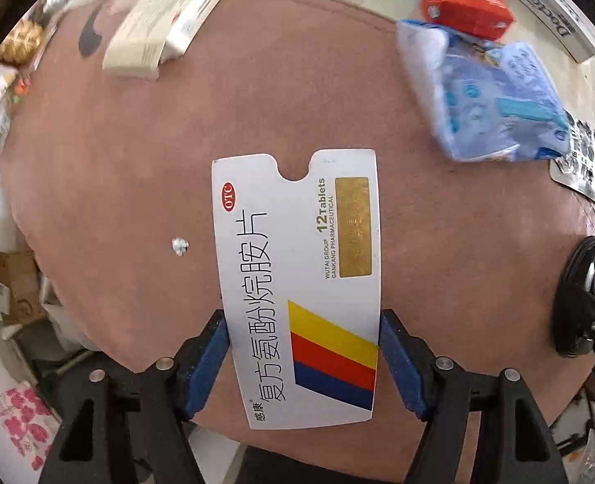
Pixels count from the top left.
the spot at (326, 415) z-depth:
12.1 centimetres
depth at the spot at (365, 181):
10.6 centimetres
distance camera to the spot at (243, 236):
10.8 centimetres
